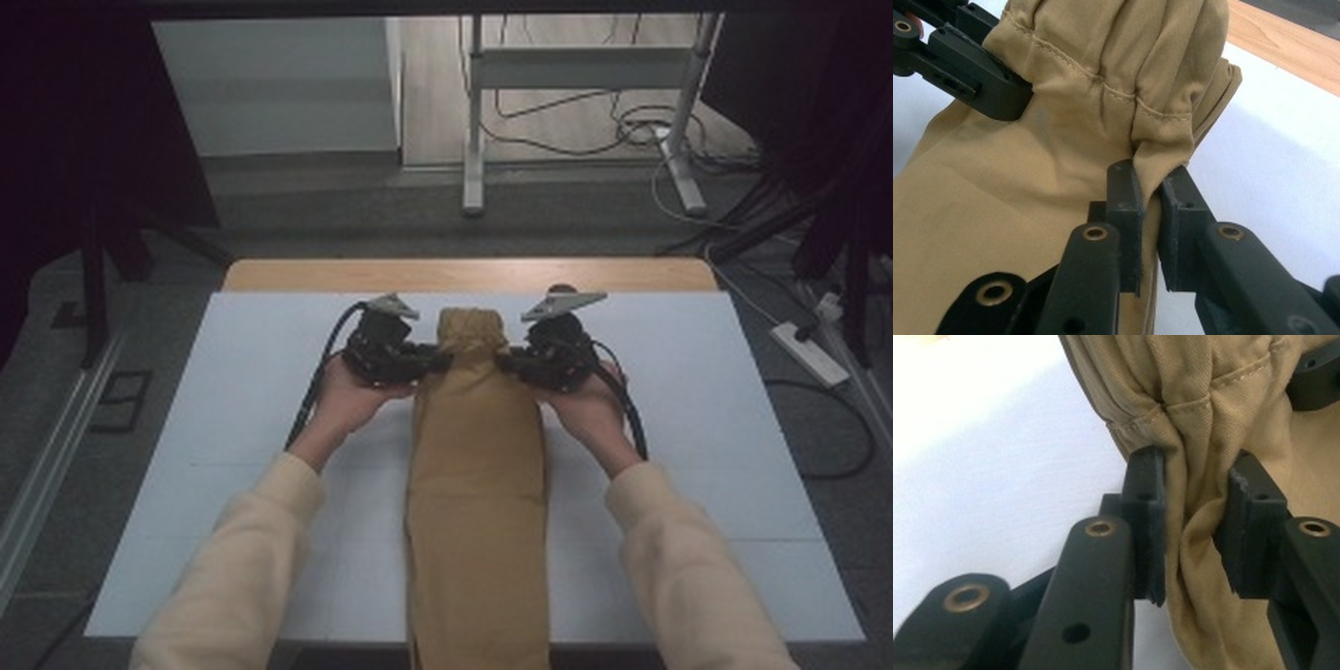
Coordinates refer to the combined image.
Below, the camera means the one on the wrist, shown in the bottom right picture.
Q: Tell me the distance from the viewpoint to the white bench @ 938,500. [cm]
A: 19.0 cm.
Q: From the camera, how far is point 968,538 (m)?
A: 0.181 m.
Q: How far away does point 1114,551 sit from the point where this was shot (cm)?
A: 7.0 cm.
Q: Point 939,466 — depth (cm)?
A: 20.0 cm.
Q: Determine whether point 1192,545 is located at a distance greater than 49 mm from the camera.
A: Yes.
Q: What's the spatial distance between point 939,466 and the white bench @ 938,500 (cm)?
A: 2.1 cm.
